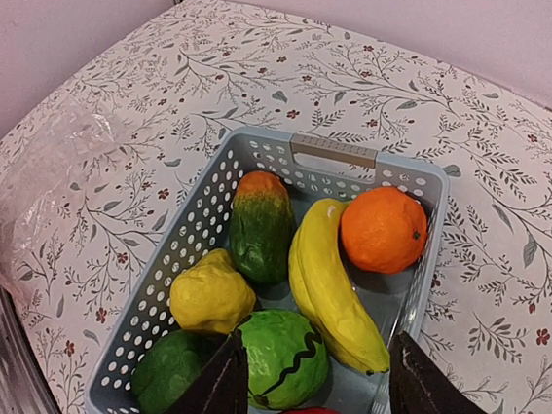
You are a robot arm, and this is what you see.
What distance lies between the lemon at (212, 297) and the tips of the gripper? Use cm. 17.0 centimetres
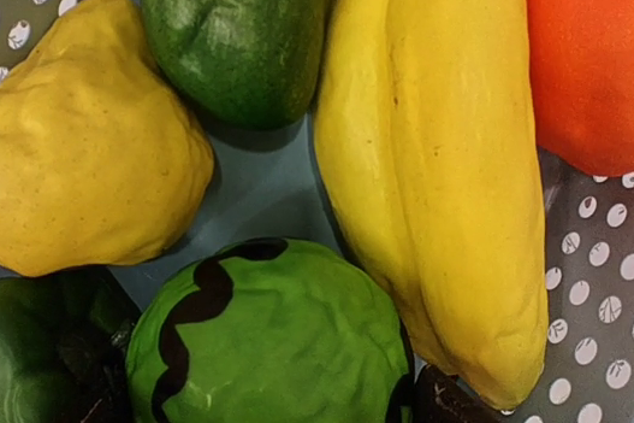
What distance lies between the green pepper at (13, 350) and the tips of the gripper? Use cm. 6.6 centimetres
